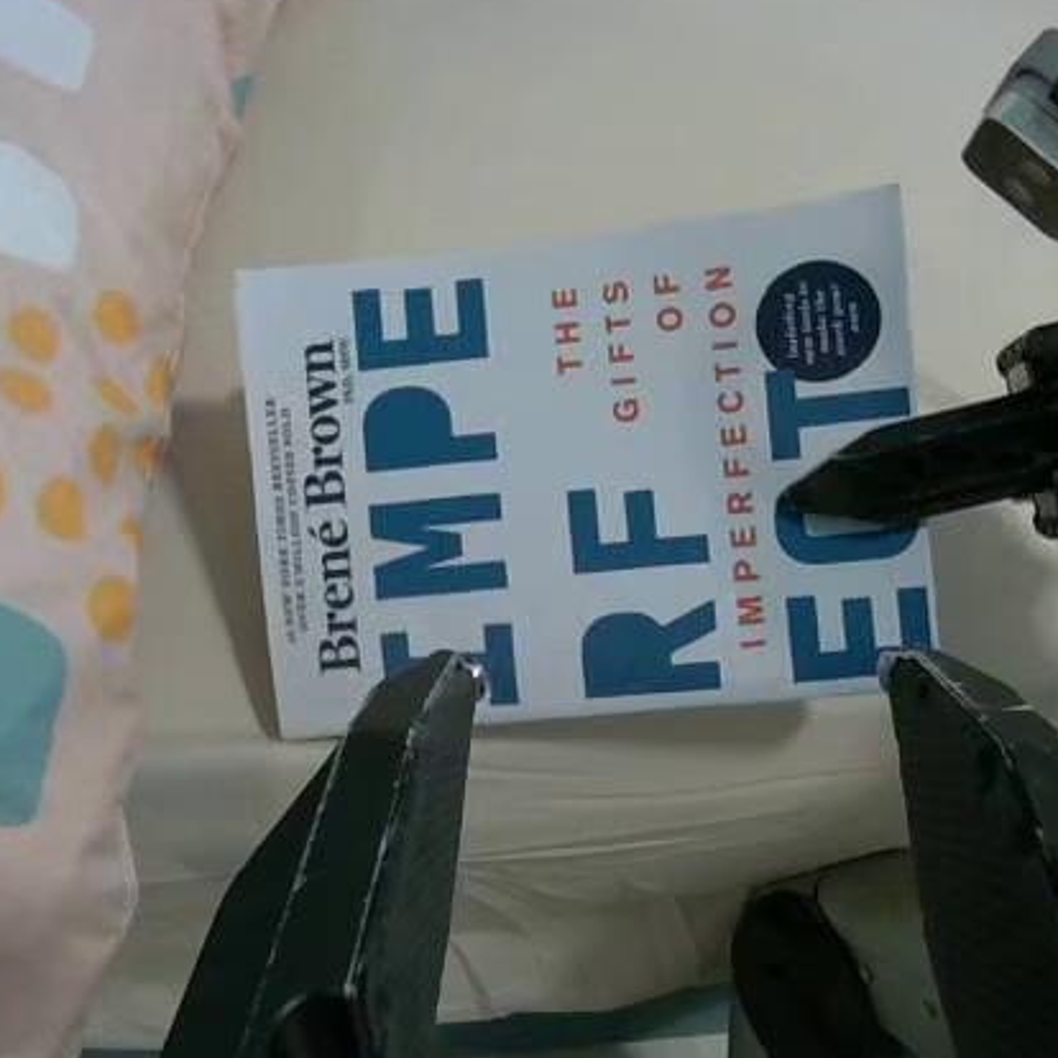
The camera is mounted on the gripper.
Operator: Moving the pillow @ <6, 139> toward the book: is that a move to the left or to the right in this view?
Robot: Right
Operator: From what you can see, is the book too wide to fit between fingers opened to 30 centimeters? Write 1 for yes and 0 for no.
Robot: 0
Operator: If the pillow @ <6, 139> is your reference, is the book up or down in this image?
Robot: Down
